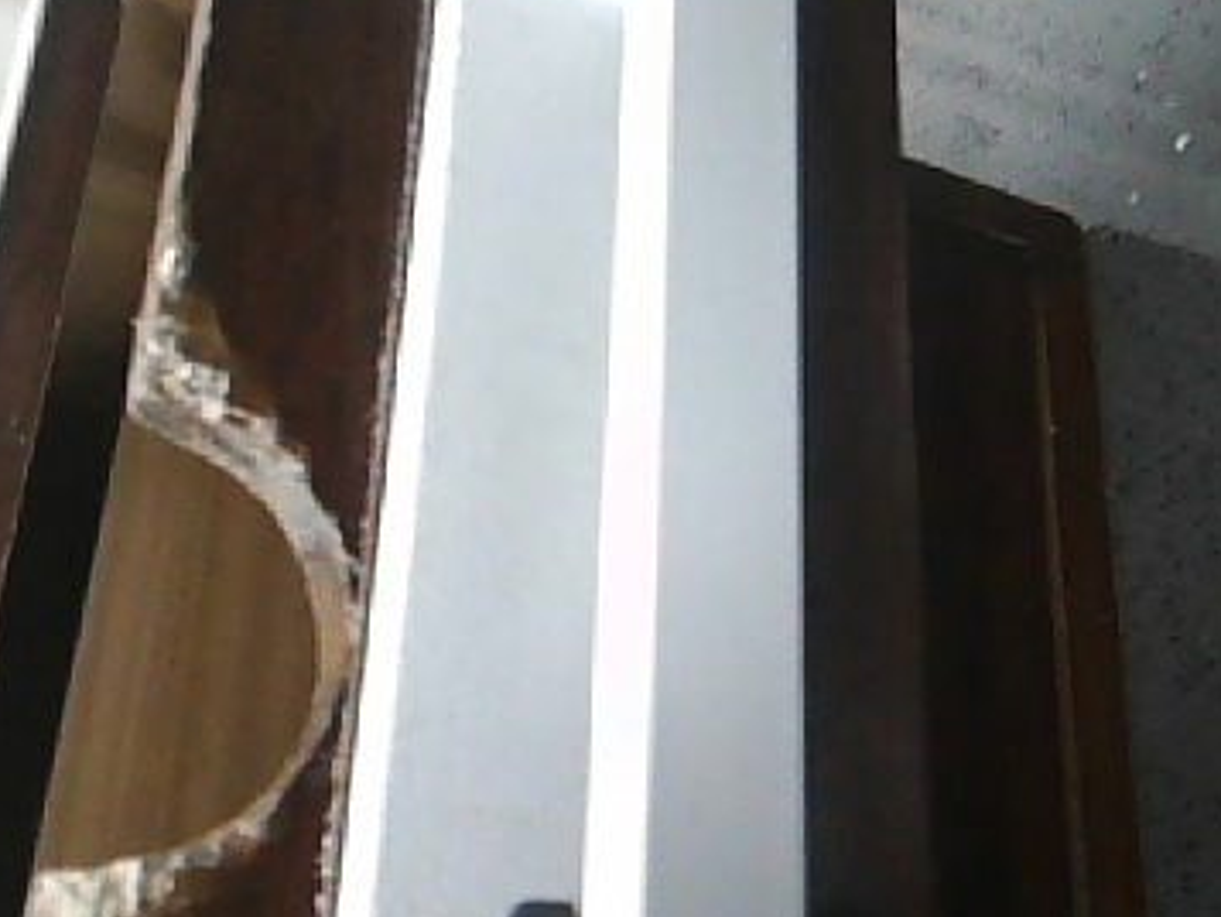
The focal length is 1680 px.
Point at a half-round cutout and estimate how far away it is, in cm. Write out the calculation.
Pixel: (234, 644)
Edges: (159, 851), (233, 482)
Apparent size = sqrt((233 - 159)^2 + (851 - 482)^2) = 376 px
Physical size: about 3.0 cm
Depth = focal length * physical size / apparent size = 1680 * 3.0 / 376 = 13.4 cm
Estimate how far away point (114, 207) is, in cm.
27.6
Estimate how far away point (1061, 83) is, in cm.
38.6
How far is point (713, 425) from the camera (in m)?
0.113
